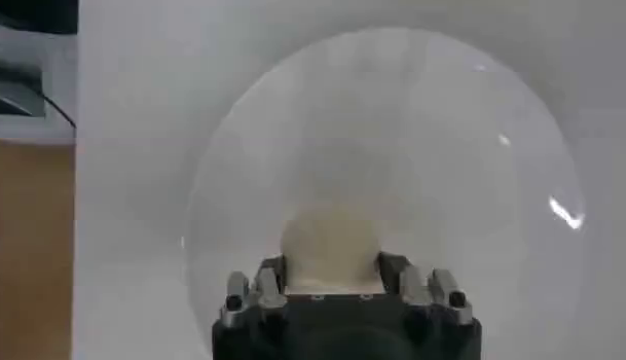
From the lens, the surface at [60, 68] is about 74.0 cm away.
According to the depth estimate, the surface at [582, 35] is 31.0 cm from the camera.
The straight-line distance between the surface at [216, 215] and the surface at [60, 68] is 73.1 cm.
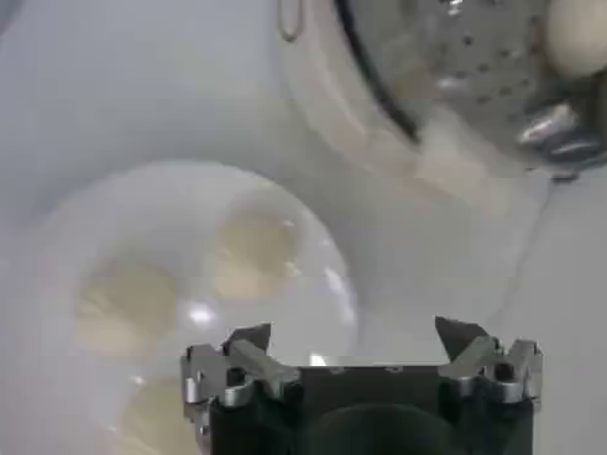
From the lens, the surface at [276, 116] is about 41.7 cm away.
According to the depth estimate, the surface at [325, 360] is 43.0 cm from the camera.
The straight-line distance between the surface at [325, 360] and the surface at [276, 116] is 25.6 cm.
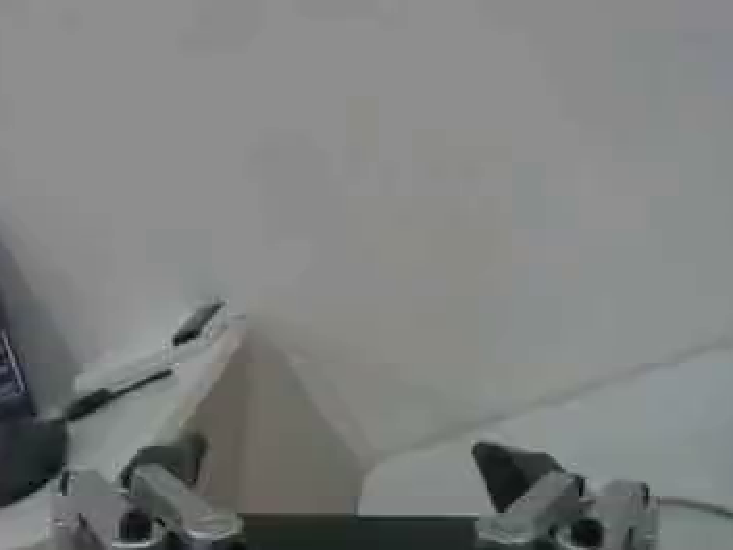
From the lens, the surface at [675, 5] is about 62.9 cm away.
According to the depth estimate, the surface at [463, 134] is 68.0 cm from the camera.
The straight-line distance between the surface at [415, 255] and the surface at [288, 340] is 16.9 cm.
